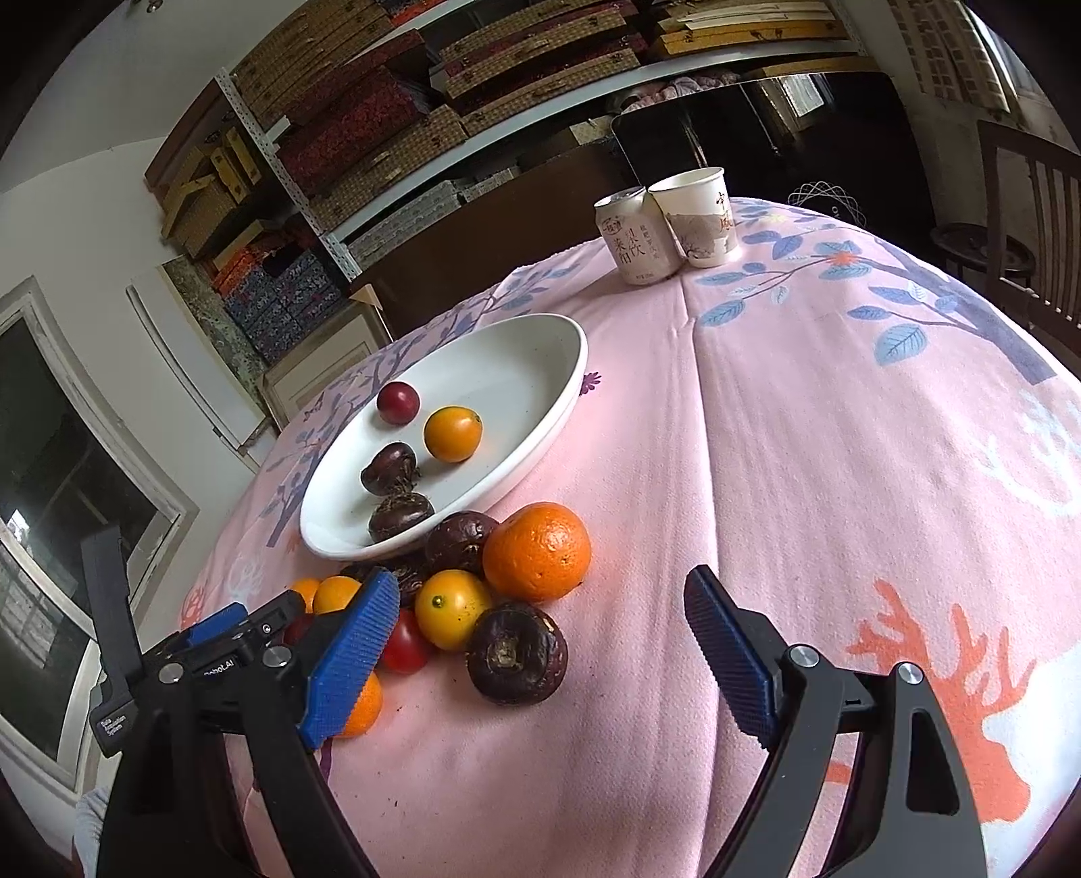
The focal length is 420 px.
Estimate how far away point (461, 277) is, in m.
1.13
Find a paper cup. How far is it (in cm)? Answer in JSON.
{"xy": [696, 205], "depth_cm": 28.3}
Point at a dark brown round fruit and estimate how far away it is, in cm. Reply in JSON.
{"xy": [403, 510], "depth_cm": 22.4}
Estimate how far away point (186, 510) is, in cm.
99.2
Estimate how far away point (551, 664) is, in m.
0.14
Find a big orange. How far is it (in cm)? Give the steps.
Pixel: (538, 553)
Endpoints: (483, 552), (590, 552)
Size in the image = 590 - 483 = 107 px
Physical size: about 4.3 cm
Distance from the camera = focal length * physical size / size in the image = 420 * 4.3 / 107 = 16.9 cm
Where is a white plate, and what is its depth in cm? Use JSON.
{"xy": [515, 370], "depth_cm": 34.4}
